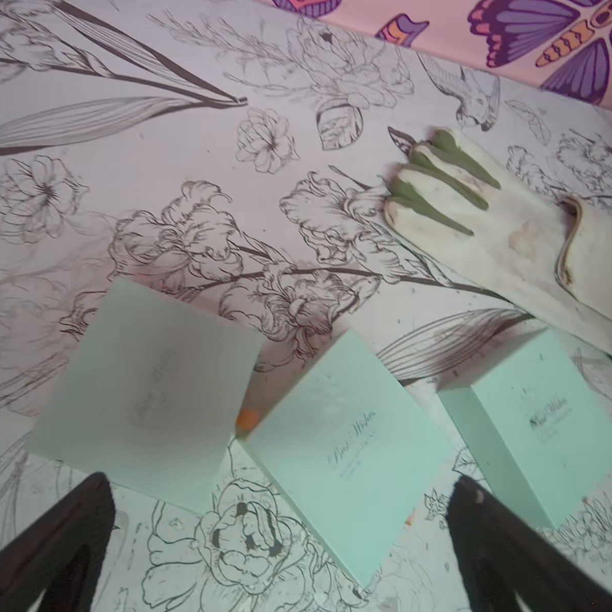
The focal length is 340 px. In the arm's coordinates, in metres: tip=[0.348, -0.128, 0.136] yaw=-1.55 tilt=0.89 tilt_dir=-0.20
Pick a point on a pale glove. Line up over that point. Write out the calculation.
Pale glove: pixel (552, 254)
Going straight down, the gripper lands at: (229, 473)
Error right in the picture ≈ 0.294 m
Error up in the picture ≈ 0.172 m
Picture right, in the arm's axes = (cos(yaw), sin(yaw)) = (cos(-1.55), sin(-1.55)) = (0.021, -1.000)
Picture up, in the arm's axes = (-sin(yaw), cos(yaw)) = (1.000, 0.021)
Move = error right × picture right + error up × picture up = 0.294 × (0.021, -1.000) + 0.172 × (1.000, 0.021) = (0.178, -0.290) m
Goal = tip + move = (0.348, -0.128) + (0.178, -0.290) = (0.526, -0.418) m
Distance to move = √(0.178² + (-0.290)²) = 0.340 m
Lined up before the move (within 0.02 m)? 0.340 ≥ 0.02, so no
